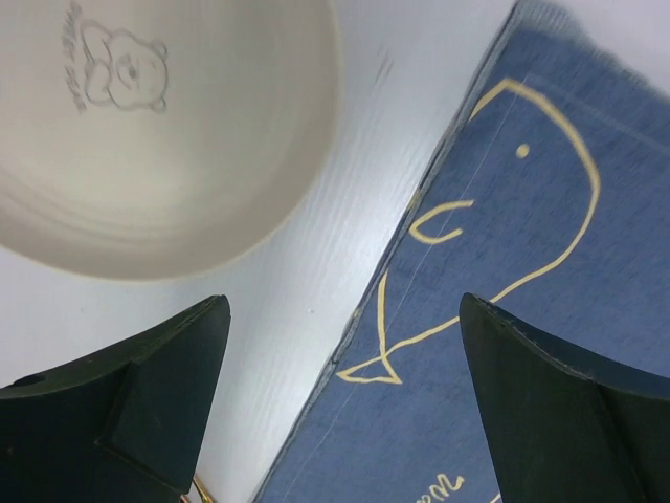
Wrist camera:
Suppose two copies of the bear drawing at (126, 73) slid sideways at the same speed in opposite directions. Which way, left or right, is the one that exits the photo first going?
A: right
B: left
B
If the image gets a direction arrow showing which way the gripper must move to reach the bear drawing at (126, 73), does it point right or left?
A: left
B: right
A
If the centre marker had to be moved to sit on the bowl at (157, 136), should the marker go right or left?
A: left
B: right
A
